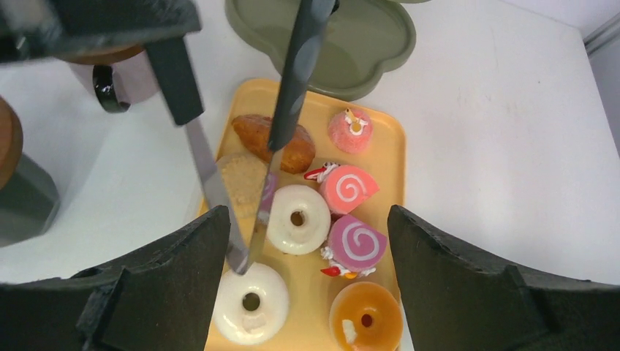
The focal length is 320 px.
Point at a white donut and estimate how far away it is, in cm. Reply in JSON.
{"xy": [295, 239], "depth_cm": 30.0}
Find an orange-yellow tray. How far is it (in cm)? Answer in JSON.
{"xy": [304, 334], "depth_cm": 29.7}
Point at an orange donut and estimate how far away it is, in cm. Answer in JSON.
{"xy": [365, 312], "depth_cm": 29.3}
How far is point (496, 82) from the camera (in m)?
0.517
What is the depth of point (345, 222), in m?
0.318
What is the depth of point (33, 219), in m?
0.246
